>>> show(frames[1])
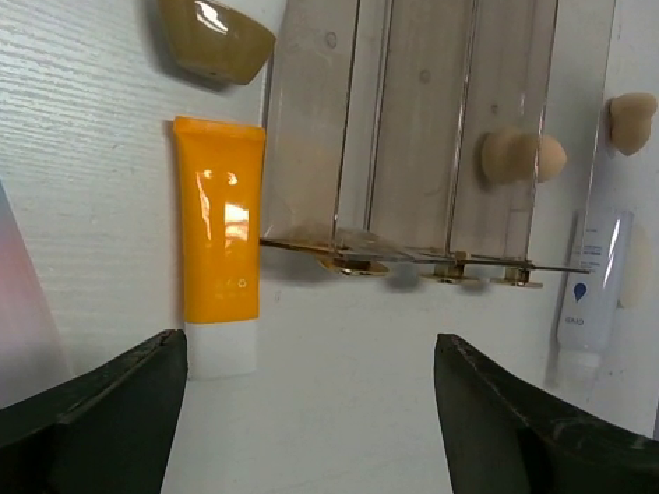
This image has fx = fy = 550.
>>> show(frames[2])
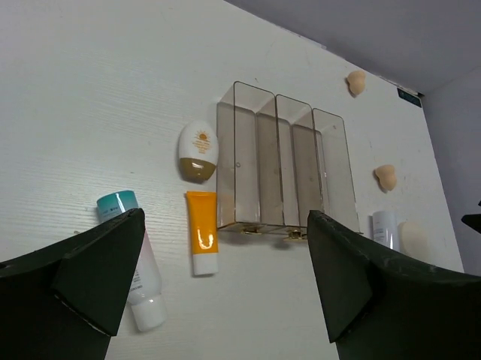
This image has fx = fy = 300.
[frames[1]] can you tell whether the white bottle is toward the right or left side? Right
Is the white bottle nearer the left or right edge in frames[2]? Right
